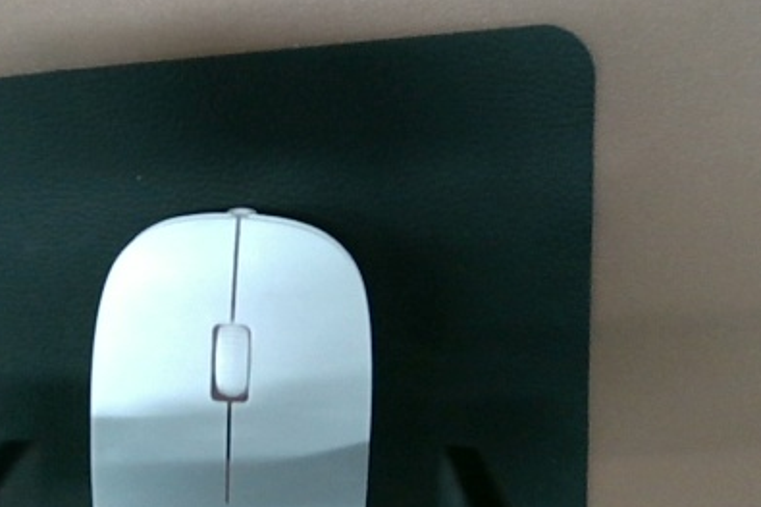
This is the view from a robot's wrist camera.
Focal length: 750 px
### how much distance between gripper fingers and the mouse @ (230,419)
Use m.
0.016 m

